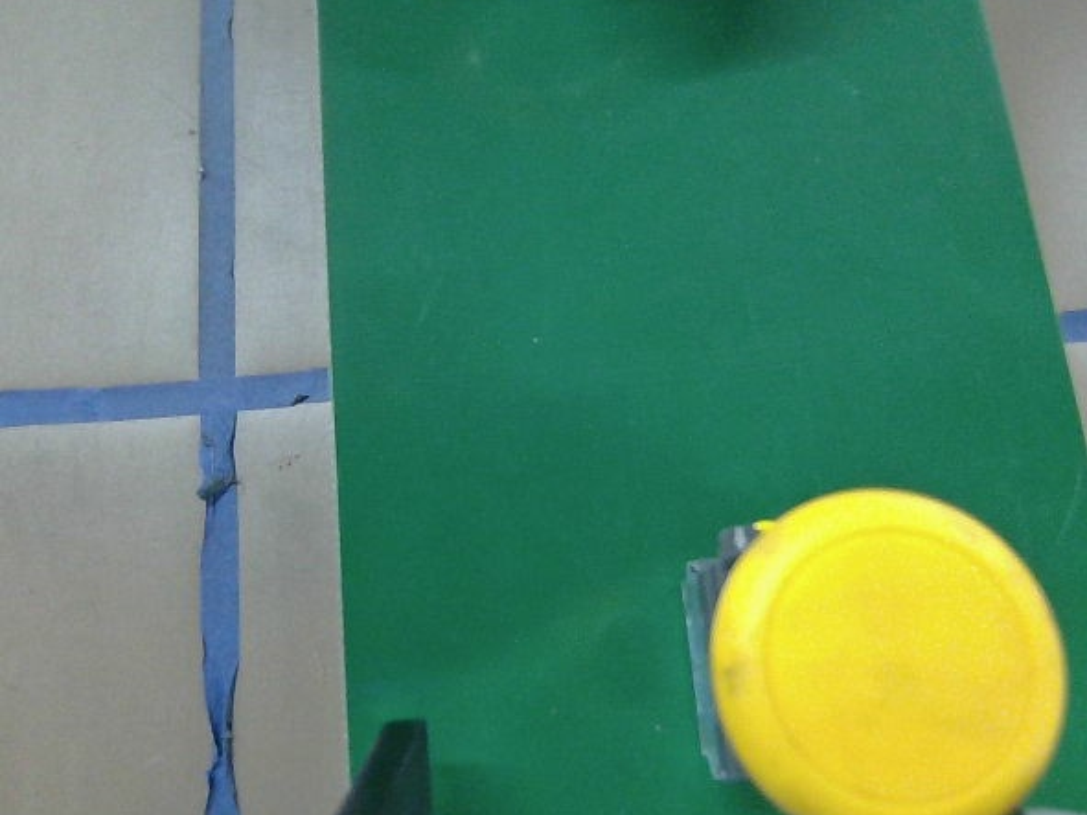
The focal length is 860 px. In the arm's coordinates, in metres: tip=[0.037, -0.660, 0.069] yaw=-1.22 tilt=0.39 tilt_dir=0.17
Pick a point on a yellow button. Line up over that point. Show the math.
Yellow button: pixel (889, 666)
Where the gripper would land: (655, 744)
Error right in the image ≈ 0.024 m
Error up in the image ≈ 0.014 m
Image right, in the arm's axes = (cos(yaw), sin(yaw)) = (cos(-1.22), sin(-1.22)) = (0.344, -0.939)
Image up, in the arm's axes = (-sin(yaw), cos(yaw)) = (0.939, 0.344)
Move = error right · image right + error up · image up = 0.024 · (0.344, -0.939) + 0.014 · (0.939, 0.344) = (0.021, -0.018) m
Target = tip + move = (0.037, -0.660) + (0.021, -0.018) = (0.058, -0.678) m
Distance to move = √(0.021² + (-0.018)²) = 0.028 m
Lined up to begin with (within 0.02 m)? 0.028 ≥ 0.02, so no
